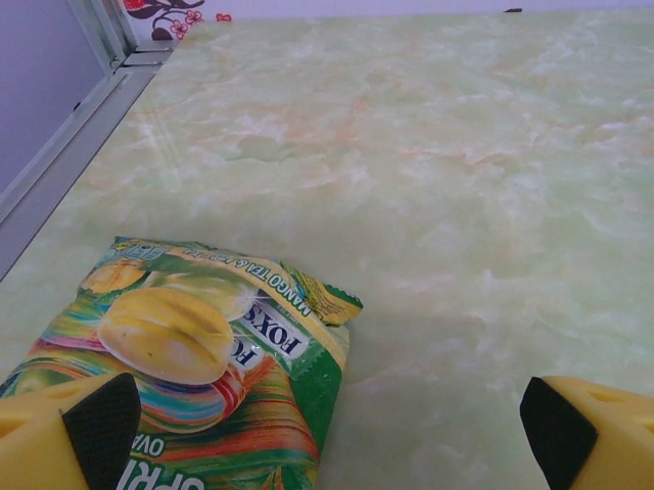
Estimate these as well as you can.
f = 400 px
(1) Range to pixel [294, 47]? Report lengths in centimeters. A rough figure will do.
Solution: around 36 centimeters
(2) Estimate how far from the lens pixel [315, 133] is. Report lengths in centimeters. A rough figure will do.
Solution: around 28 centimeters
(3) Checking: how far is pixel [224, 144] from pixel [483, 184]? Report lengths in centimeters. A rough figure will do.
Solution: around 17 centimeters
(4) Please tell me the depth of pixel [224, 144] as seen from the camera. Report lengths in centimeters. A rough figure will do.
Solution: around 27 centimeters
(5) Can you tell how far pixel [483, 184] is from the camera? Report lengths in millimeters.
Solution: around 232 millimeters
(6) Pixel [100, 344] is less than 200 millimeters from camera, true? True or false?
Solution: true
